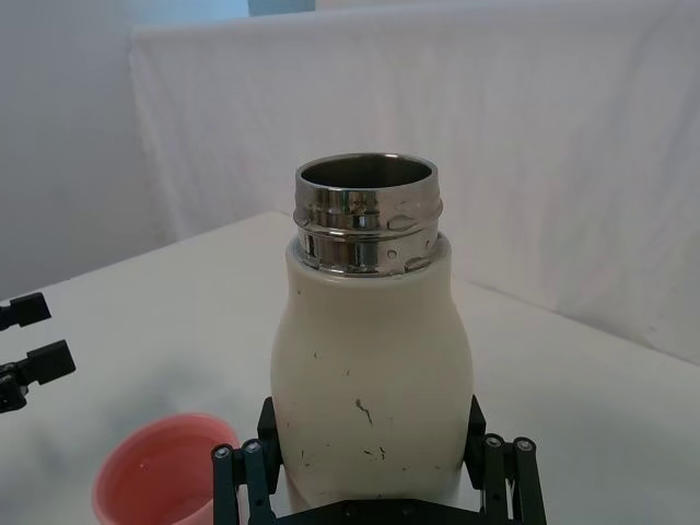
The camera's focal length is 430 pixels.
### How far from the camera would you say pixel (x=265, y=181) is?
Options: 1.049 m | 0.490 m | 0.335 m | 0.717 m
0.717 m

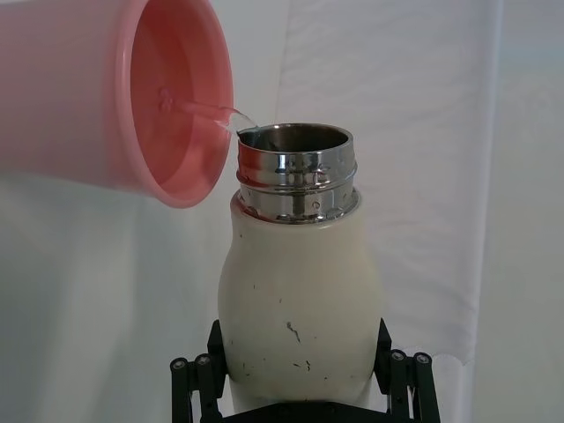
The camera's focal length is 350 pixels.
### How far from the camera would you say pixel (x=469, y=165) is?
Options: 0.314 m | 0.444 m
0.444 m

